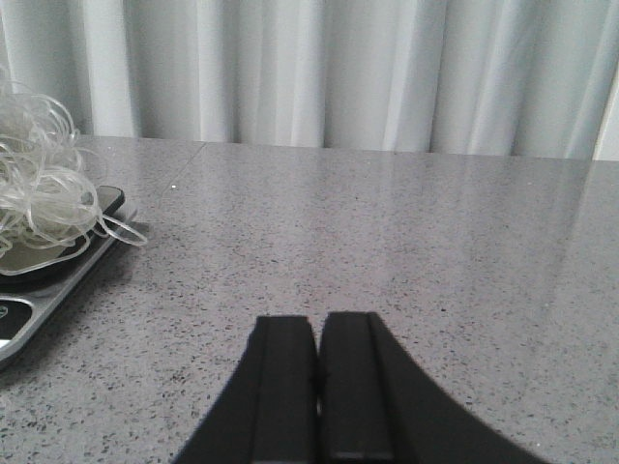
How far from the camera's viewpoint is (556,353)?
27.9 cm

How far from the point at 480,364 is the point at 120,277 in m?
0.237

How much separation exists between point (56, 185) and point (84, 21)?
0.450m

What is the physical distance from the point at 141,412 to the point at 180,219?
0.225m

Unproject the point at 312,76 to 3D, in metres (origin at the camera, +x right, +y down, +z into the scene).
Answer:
(0.009, -0.201, 0.666)

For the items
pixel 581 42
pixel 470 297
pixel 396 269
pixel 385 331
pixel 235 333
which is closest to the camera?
pixel 385 331

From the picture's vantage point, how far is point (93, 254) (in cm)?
31.5

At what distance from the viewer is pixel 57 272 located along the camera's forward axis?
0.923 ft

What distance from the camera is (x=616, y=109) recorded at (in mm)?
677

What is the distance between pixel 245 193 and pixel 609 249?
0.340m

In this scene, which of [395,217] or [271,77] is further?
[271,77]

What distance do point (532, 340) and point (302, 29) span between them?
50.3 cm

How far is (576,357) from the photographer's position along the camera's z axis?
10.88 inches

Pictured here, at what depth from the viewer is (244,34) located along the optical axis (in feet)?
2.161

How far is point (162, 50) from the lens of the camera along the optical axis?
0.675 metres

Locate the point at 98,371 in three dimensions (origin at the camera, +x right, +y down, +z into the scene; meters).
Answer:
(-0.107, 0.077, 0.246)

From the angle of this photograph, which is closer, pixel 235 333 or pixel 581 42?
pixel 235 333

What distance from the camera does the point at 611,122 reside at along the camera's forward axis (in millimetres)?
685

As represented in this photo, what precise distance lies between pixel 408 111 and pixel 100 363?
0.558m

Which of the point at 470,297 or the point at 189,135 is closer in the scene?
the point at 470,297

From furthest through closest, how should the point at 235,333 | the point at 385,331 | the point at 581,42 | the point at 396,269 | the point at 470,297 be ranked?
the point at 581,42 → the point at 396,269 → the point at 470,297 → the point at 235,333 → the point at 385,331

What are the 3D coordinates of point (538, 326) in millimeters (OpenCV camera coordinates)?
(146, 67, 303)

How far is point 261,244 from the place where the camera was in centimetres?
39.0
